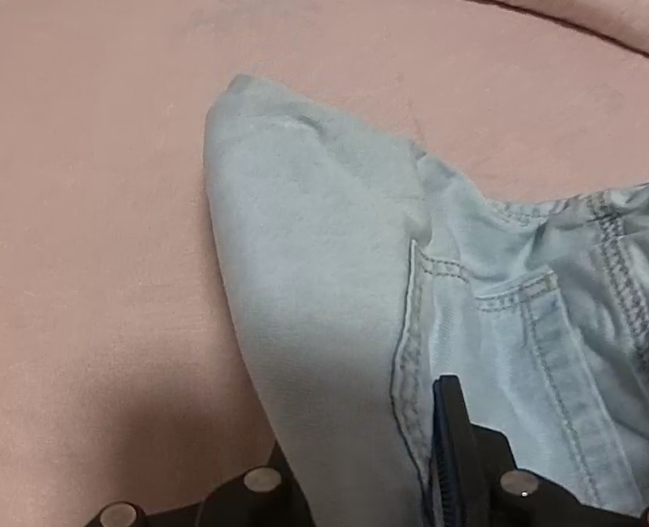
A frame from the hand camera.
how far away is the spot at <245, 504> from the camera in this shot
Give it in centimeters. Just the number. 7.6
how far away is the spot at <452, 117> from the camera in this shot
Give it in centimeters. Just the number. 24.3
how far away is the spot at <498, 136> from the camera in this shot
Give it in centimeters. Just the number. 24.0
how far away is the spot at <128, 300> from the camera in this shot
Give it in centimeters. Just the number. 16.0
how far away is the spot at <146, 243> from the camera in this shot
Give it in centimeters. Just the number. 17.4
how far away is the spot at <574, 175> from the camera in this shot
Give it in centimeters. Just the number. 23.4
